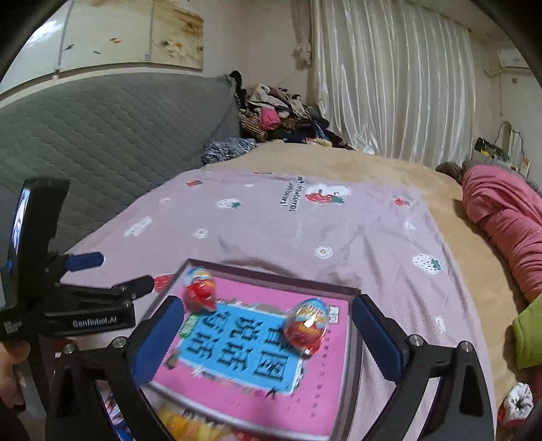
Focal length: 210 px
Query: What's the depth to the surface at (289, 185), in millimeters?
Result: 680 millimeters.
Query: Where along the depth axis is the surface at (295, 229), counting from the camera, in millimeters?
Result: Roughly 462 millimeters.
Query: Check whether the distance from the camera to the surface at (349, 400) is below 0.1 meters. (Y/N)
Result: N
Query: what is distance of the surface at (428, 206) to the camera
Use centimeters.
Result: It's roughly 57.6 centimeters from the lens.
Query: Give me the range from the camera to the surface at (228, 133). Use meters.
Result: I'd say 1.326 meters.
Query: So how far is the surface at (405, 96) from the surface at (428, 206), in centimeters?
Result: Straight line: 200.3 centimeters.
